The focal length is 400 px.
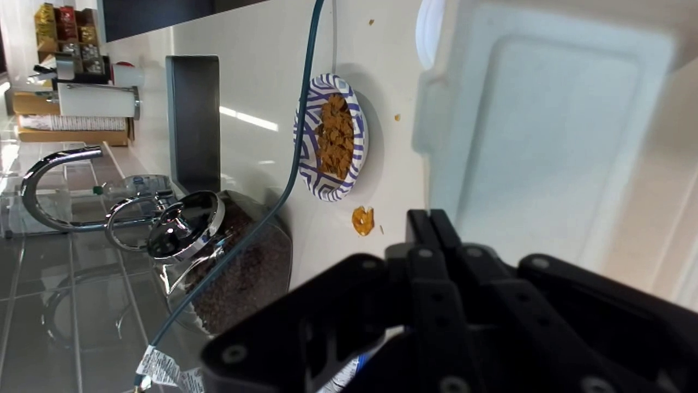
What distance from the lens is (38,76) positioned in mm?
2912

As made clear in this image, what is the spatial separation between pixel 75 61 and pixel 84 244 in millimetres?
3033

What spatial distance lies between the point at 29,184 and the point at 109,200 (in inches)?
13.98

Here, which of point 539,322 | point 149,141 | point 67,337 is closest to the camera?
point 539,322

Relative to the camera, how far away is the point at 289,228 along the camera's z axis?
66.6cm

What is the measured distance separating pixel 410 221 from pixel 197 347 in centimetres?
60.2

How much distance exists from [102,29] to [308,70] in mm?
4007

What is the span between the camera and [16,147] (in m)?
2.17

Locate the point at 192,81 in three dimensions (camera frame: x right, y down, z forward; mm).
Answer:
(-434, -315, 1087)

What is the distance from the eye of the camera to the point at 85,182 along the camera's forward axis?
1.71 metres

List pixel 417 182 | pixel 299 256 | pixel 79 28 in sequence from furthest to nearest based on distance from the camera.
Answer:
pixel 79 28 → pixel 299 256 → pixel 417 182

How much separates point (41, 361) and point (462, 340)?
848 millimetres

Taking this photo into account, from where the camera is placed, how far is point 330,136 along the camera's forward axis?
506mm

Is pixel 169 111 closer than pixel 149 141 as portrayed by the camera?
Yes

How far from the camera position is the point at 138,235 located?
1.02 metres

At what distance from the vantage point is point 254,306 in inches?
26.40

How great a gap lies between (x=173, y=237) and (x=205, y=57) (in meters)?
0.54

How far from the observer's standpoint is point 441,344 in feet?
0.26

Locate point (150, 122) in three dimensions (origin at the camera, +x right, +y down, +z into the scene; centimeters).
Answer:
(-87.4, -32.5, 173.2)

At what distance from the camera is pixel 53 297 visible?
0.87 m

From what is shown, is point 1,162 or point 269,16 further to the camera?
point 1,162

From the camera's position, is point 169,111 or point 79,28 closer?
point 169,111

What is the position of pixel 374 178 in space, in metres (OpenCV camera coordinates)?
(0.026, -0.023, 0.464)
